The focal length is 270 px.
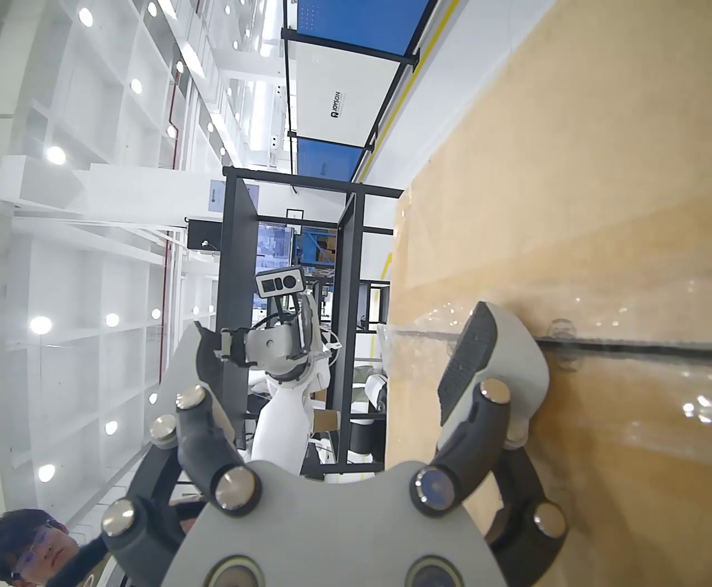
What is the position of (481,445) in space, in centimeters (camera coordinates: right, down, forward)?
(3.2, 3.7, 6.4)

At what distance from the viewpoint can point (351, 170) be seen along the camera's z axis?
3140 mm

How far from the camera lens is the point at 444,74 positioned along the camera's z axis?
158.9cm

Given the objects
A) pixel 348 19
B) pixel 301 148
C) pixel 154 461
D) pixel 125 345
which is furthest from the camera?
pixel 125 345

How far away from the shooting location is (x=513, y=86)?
0.106 meters

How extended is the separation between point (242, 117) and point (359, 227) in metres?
5.515

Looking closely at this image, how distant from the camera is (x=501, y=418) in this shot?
68mm

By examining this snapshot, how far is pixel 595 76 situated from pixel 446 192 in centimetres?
8.6

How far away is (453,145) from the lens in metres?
0.151

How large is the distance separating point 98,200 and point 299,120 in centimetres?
261.7

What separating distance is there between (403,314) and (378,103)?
259.2cm

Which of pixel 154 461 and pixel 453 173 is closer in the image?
pixel 154 461

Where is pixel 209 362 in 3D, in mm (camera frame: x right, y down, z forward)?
(-54, 26, 103)

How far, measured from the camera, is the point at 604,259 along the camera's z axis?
70mm

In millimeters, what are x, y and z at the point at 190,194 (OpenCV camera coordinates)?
(-1968, -1219, 3274)

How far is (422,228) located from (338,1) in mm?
2149

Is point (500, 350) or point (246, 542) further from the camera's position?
point (500, 350)

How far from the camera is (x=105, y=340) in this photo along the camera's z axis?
3.608m

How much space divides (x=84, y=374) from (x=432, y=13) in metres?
5.130

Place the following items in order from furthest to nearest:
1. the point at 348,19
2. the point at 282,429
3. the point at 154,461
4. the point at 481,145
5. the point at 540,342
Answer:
1. the point at 348,19
2. the point at 282,429
3. the point at 481,145
4. the point at 540,342
5. the point at 154,461

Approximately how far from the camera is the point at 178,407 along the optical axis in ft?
0.247

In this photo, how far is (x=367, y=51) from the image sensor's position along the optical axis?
178.5 centimetres
